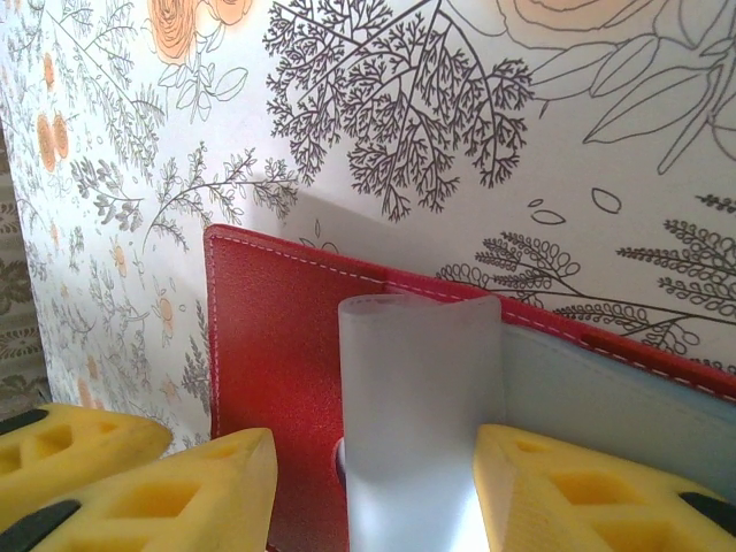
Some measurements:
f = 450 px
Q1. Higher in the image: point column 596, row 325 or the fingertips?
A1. point column 596, row 325

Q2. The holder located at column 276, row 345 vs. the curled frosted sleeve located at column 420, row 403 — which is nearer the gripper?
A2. curled frosted sleeve

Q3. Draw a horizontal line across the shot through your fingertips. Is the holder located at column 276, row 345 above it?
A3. yes

